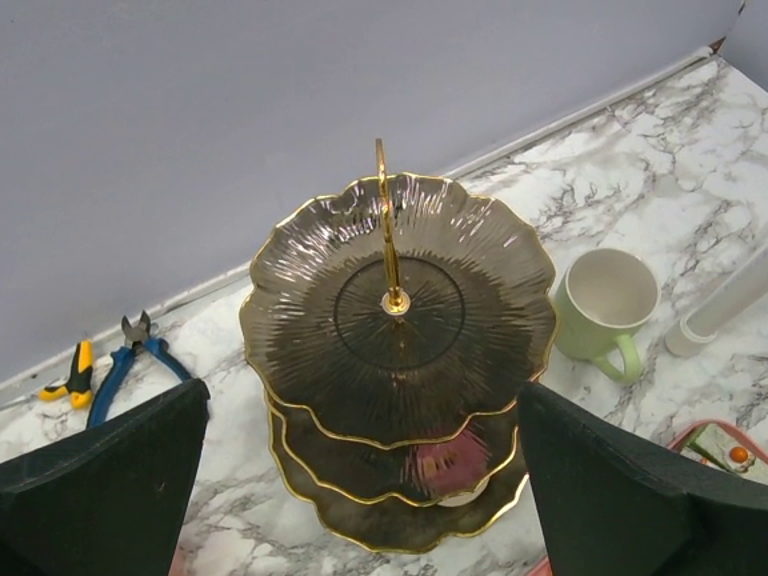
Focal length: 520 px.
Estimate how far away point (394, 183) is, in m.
0.32
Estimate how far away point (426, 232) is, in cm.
30.9
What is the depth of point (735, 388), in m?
0.51
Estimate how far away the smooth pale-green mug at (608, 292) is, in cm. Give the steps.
True size ≈ 10.8 cm
Edge pixels: (592, 362), (618, 250)
Apparent size = √((618 - 592)² + (362 - 250)²) = 115 px
Distance = focal length × true size / apparent size = 520 × 10.8 / 115 = 48.8 cm
